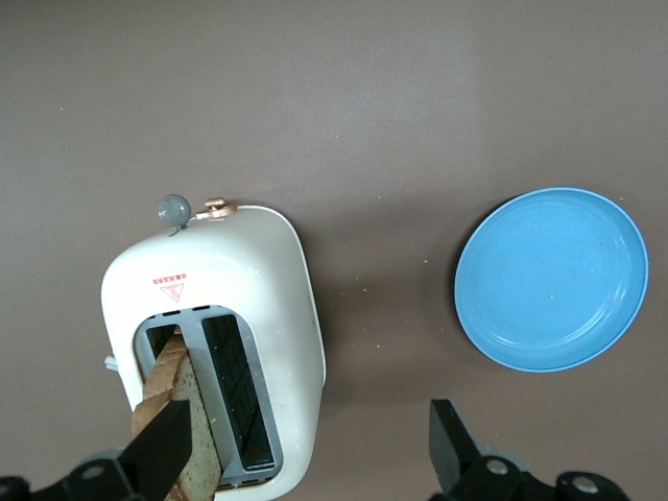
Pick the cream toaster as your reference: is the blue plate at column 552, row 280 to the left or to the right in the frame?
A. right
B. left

A

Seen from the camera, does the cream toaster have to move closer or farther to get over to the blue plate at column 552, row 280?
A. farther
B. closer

A

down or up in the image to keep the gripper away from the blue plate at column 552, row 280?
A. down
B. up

A

